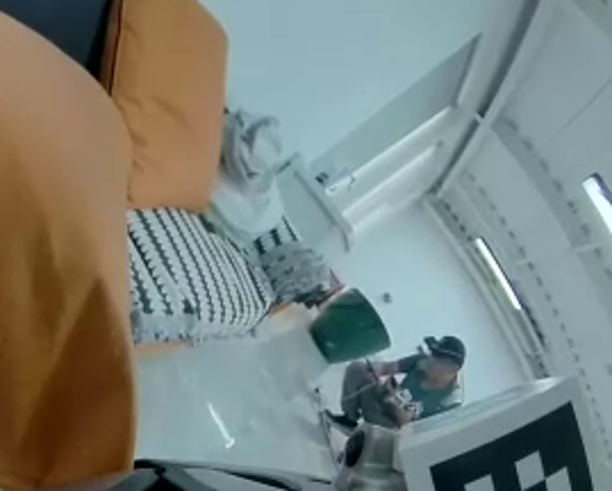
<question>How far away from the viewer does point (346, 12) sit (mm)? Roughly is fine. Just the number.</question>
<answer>1172</answer>
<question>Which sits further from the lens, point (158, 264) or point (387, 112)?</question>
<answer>point (387, 112)</answer>
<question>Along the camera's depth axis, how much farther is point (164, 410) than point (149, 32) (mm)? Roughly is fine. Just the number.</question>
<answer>349</answer>
